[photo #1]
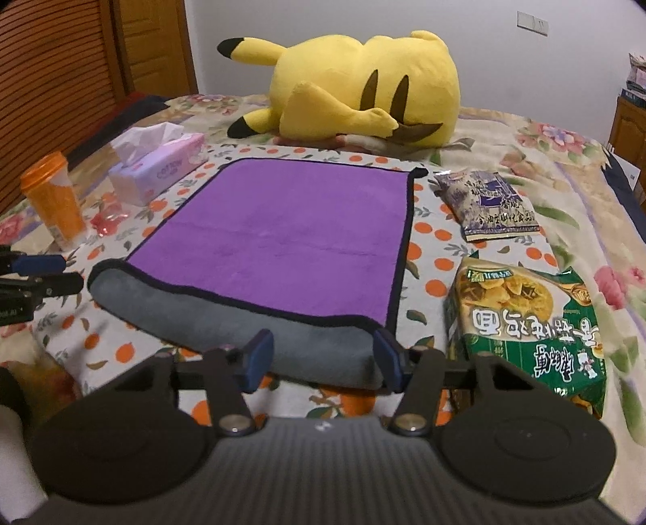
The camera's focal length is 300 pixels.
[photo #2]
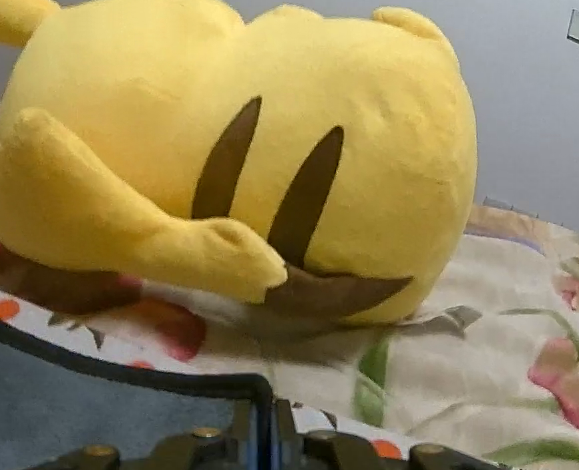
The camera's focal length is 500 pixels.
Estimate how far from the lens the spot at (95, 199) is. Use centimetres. 26
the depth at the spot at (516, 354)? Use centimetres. 38
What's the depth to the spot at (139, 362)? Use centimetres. 26
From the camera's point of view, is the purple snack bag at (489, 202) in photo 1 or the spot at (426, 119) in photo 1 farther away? spot at (426, 119) in photo 1
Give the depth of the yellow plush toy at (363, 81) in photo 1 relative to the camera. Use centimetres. 46
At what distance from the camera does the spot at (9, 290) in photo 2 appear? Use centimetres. 32
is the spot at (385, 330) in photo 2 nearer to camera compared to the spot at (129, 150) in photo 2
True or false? false
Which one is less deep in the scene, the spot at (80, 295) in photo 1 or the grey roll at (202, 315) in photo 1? grey roll at (202, 315) in photo 1
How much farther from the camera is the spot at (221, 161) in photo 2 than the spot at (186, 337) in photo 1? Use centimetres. 10
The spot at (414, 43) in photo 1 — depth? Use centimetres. 42
